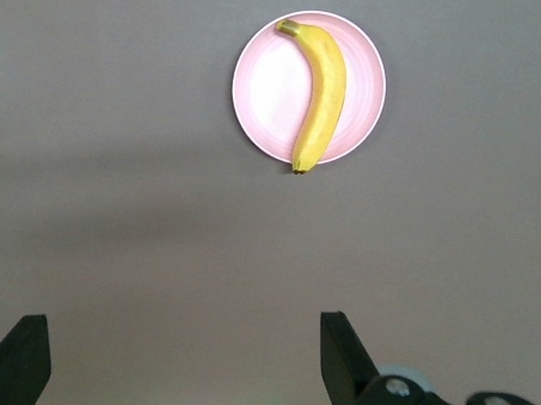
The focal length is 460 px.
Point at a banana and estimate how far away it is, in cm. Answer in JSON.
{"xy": [320, 48], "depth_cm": 56.8}
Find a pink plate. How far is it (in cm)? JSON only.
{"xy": [272, 75], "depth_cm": 60.9}
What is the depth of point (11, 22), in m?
0.611
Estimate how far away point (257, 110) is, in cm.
61.6
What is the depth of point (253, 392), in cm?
69.2
